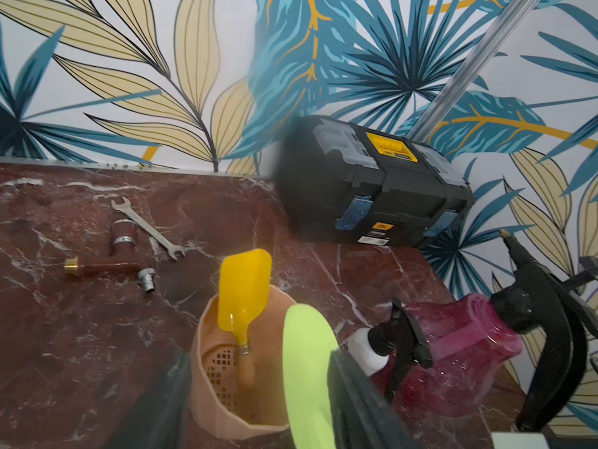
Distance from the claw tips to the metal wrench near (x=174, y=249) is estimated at 411 millimeters.
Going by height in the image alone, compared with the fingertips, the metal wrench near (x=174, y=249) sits higher.
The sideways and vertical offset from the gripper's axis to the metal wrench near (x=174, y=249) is 135 millimeters left and 204 millimeters down.
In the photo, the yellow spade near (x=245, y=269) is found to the left of the gripper.
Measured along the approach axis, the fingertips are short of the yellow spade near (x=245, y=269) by 197 millimeters.
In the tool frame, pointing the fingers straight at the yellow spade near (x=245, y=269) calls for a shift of 14 millimeters left and 132 millimeters down.
